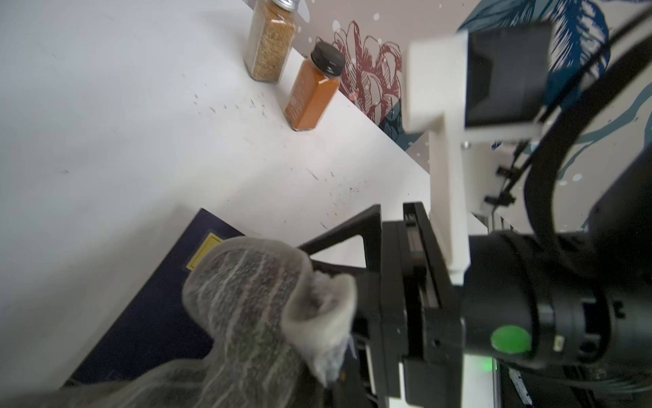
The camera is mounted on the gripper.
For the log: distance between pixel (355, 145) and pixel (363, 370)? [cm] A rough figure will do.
35
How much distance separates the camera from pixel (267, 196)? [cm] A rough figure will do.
27
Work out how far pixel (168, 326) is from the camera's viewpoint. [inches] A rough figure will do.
6
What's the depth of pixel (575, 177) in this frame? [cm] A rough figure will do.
43
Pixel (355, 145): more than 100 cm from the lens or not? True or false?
False
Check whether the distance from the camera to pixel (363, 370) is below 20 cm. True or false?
True
